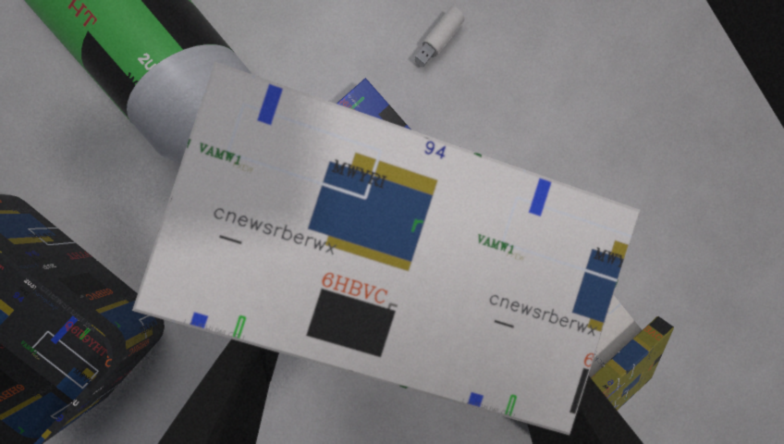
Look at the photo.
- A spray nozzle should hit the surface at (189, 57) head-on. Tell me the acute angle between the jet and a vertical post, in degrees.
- 26°
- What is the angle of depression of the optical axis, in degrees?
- 85°
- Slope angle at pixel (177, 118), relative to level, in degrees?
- 31°
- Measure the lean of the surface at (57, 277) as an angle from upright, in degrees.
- 0°
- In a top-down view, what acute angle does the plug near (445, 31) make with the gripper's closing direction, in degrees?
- 54°
